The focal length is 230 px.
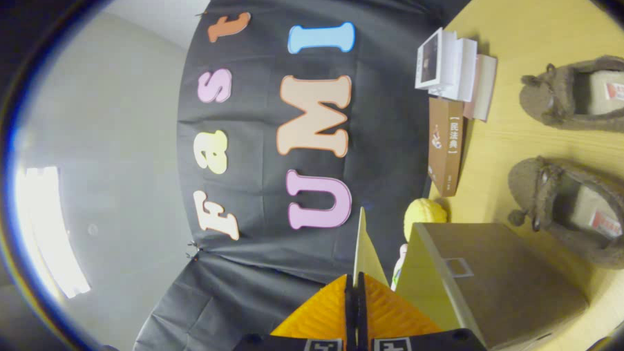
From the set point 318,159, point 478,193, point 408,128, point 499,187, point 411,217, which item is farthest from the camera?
point 318,159

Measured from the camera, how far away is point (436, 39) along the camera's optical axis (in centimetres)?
38.8

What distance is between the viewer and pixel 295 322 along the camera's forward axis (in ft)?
0.263

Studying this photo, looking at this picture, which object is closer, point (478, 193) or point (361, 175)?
point (478, 193)

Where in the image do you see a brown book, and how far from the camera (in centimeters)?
(446, 144), 46.2 centimeters

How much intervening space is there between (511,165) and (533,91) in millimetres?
184

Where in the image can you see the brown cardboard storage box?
(498, 276)

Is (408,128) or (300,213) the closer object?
(408,128)

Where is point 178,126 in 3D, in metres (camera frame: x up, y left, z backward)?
(0.319, 0.771, -1.099)

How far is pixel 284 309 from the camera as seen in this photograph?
35.67 inches

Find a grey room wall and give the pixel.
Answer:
(110, 158)

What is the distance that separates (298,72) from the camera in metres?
0.882

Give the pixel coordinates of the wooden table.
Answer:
[533,14]

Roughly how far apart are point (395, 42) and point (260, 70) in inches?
23.52

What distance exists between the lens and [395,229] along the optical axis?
0.959 metres

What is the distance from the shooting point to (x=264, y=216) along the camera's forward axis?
108.9 cm

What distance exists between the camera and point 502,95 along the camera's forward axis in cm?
29.1

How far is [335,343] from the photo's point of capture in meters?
0.057

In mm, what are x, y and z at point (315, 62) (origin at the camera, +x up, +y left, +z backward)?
(547, 10, -852)

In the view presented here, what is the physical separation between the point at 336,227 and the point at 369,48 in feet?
3.027

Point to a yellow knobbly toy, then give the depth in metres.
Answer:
[426,214], 0.530 metres

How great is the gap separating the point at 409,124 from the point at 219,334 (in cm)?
136.7
